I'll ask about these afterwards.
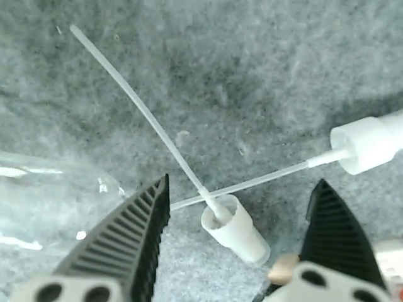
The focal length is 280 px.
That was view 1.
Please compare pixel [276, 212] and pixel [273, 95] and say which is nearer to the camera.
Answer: pixel [273, 95]
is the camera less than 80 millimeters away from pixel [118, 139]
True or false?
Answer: false
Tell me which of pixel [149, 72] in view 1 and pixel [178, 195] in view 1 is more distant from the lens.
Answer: pixel [178, 195] in view 1
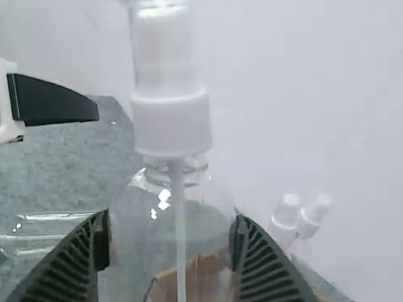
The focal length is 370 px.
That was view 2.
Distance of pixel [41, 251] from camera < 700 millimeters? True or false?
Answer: true
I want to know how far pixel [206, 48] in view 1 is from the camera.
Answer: 134 millimeters
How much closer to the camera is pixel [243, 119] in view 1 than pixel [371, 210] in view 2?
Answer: 343 millimeters
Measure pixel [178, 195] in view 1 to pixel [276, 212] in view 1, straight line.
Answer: 60 millimeters
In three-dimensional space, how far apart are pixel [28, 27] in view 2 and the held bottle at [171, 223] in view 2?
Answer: 1045 millimeters
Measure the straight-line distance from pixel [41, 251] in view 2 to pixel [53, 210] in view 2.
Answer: 70 millimeters
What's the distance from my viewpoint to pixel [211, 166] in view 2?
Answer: 642 millimeters
